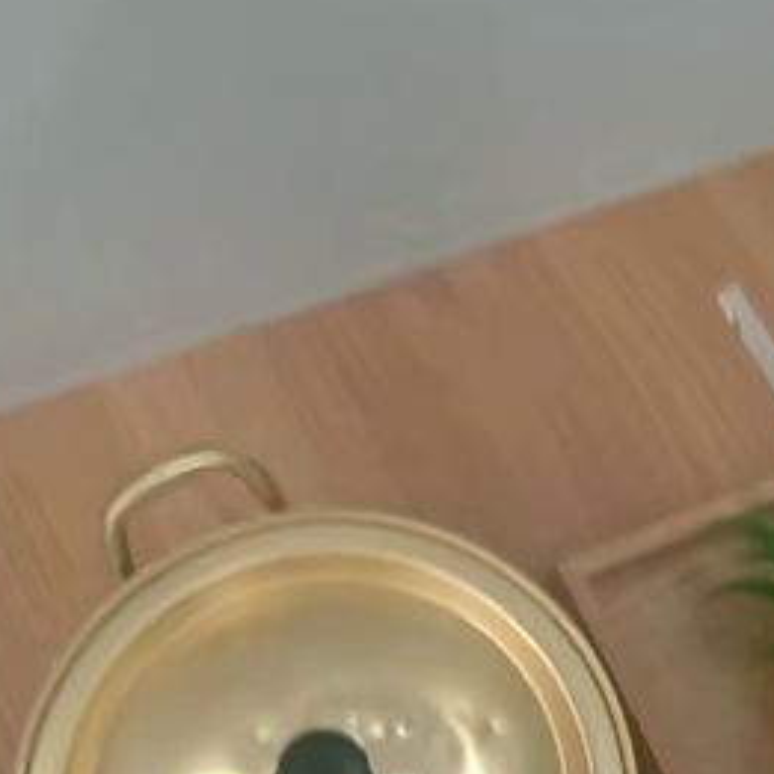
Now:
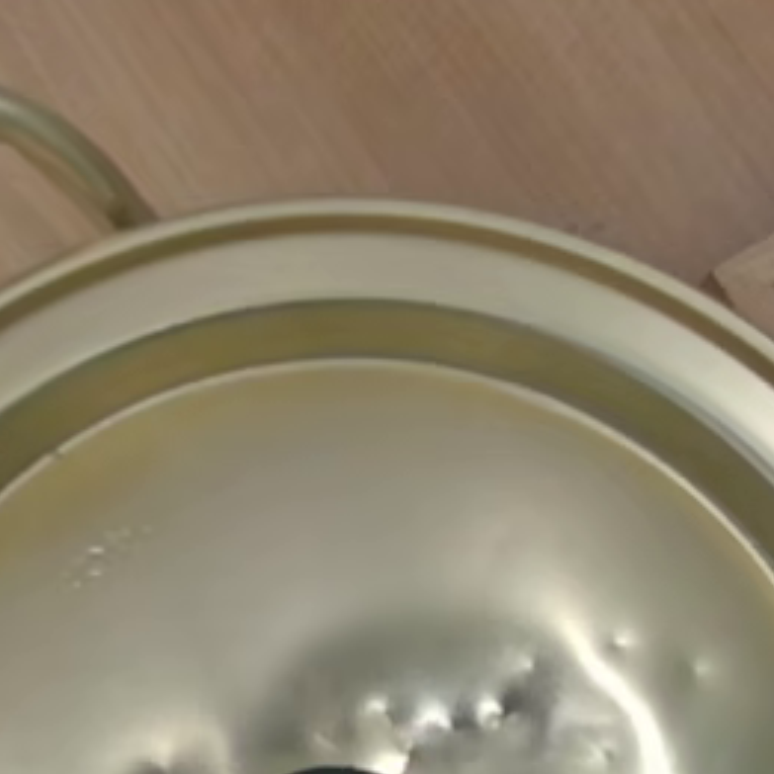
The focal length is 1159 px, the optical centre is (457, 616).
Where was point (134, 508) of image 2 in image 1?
[258, 630]
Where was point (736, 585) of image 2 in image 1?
[517, 696]
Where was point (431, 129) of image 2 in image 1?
[426, 474]
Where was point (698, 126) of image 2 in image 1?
[569, 490]
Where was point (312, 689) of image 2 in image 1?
[325, 713]
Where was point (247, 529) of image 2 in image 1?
[306, 644]
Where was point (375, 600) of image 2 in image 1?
[357, 680]
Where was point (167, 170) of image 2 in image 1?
[283, 478]
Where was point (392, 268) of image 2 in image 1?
[386, 543]
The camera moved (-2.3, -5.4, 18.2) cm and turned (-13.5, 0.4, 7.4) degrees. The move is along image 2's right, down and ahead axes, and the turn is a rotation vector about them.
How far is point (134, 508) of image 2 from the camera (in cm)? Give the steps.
Same point in image 1: (258, 630)
Lens distortion: small
Corrected for the turn = (258, 630) rotated by (13.5, -0.4, -7.4) degrees = (231, 380)
Disparity in y = 380 − 508 = -128 px
Pixels from centre = 380 − 616 = -236 px
Depth = (focal length × move down − pixels from centre × move ahead) ÷ disparity = (1159 × (-5.4) − (-236) × 18.2) ÷ (-128) = (-6258.6 − (-4295.2)) ÷ (-128) = -1963.4 ÷ (-128) = 15.3 cm
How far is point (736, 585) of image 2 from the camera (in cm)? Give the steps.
Same point in image 1: (517, 696)
Lens distortion: small
Corrected for the turn = (517, 696) rotated by (13.5, -0.4, -7.4) degrees = (502, 414)
Disparity in x = 502 − 736 = -234 px
Pixels from centre = 502 − 457 = 45 px
Depth = (focal length × move right − pixels from centre × move ahead) ÷ disparity = (1159 × (-2.3) − 45 × 18.2) ÷ (-234) = (-2665.7 − 819) ÷ (-234) = -3484.7 ÷ (-234) = 14.9 cm
